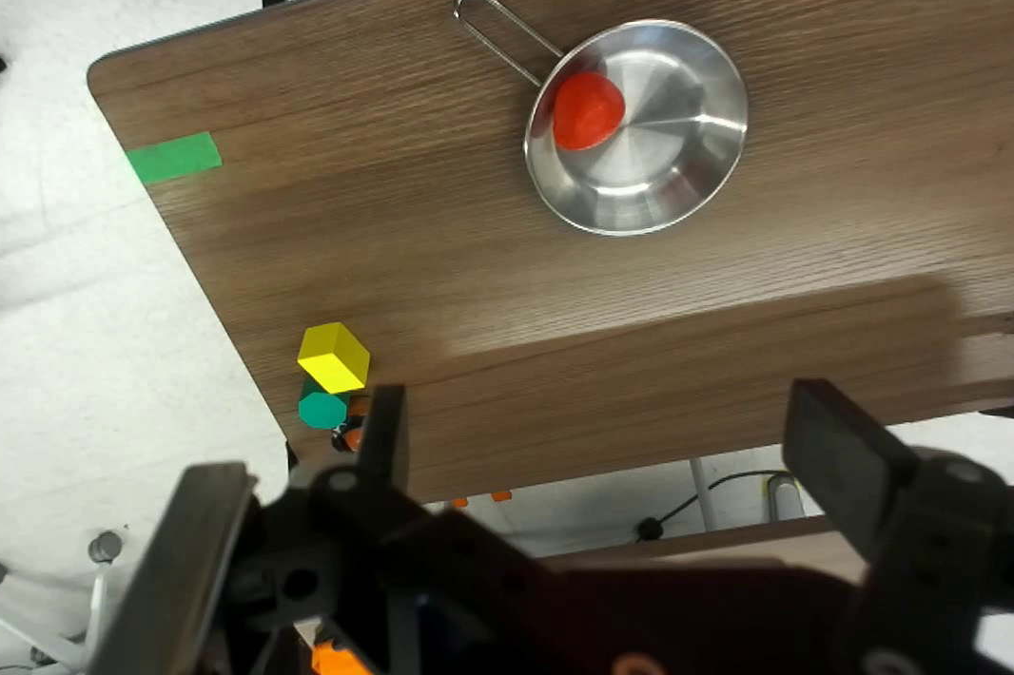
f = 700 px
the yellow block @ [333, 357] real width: 4.3 centimeters.
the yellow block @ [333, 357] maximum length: 6.2 centimeters.
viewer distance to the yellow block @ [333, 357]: 51.0 centimeters.
